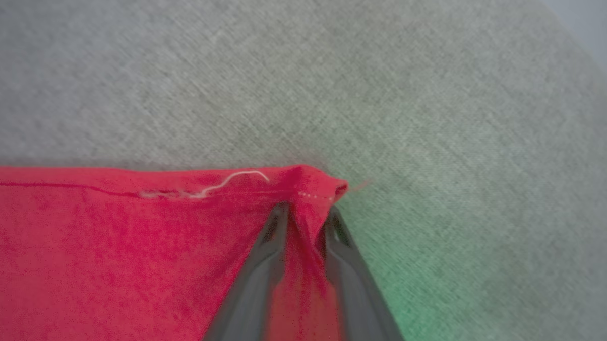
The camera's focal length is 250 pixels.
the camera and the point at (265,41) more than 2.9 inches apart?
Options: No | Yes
Yes
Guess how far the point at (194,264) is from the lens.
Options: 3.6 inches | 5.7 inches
3.6 inches
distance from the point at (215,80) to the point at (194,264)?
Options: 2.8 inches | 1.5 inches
2.8 inches
